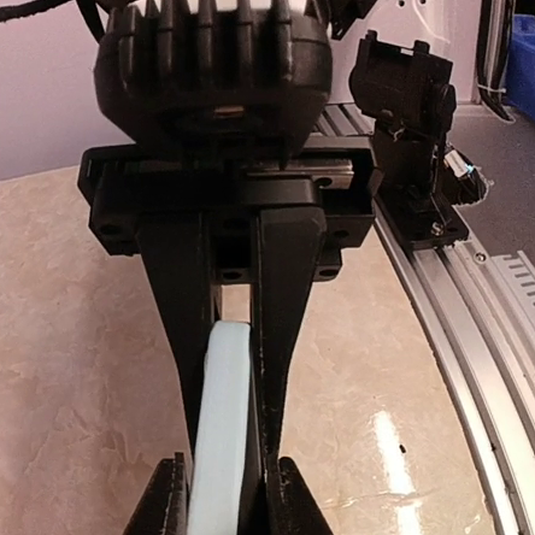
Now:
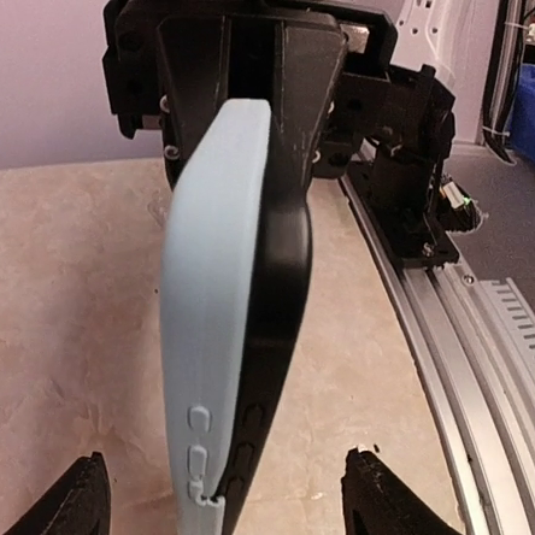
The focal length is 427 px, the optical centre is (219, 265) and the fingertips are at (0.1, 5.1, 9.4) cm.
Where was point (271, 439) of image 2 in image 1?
[298, 449]
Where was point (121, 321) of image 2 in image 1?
[133, 339]
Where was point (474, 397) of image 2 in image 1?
[494, 382]
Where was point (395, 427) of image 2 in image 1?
[419, 424]
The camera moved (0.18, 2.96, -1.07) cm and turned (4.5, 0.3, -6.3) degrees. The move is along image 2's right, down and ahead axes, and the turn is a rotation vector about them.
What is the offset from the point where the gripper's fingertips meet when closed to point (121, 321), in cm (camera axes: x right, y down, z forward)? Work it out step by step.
Match in image 1: (133, 339)
Lens distortion: small
With the camera's turn undone = (133, 339) rotated by (-4.5, -0.3, 6.3) degrees = (120, 364)
Shift in y = 364 - 321 = 43 px
Pixels from centre = 364 - 265 = 99 px
Depth = (focal length * move down - pixels from centre * move ahead) / shift = (427 * 2.96 - 99 * (-1.07)) / 43 = (1263.92 - (-105.93)) / 43 = 1369.85 / 43 = 31.9 cm
Right of the camera ≈ -7.5 cm
Down from the camera ≈ 4.2 cm
From the fingertips = (right, down, depth) - fingertips = (-7.5, 4.2, 31.9) - (0.1, 5.1, 9.4) = (-7.6, -0.9, 22.5) cm
Would closing now pinch that exact spot? no
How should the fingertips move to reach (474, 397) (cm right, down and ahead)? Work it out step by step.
Match in image 1: (494, 382)
Lens distortion: too large to triangulate
Estimated depth ≈ 24.3 cm
Right of the camera ≈ 17.2 cm
Down from the camera ≈ 8.9 cm
From the fingertips = (right, down, depth) - fingertips = (17.2, 8.9, 24.3) - (0.1, 5.1, 9.4) = (17.1, 3.8, 14.9) cm
Would closing now pinch that exact spot? no
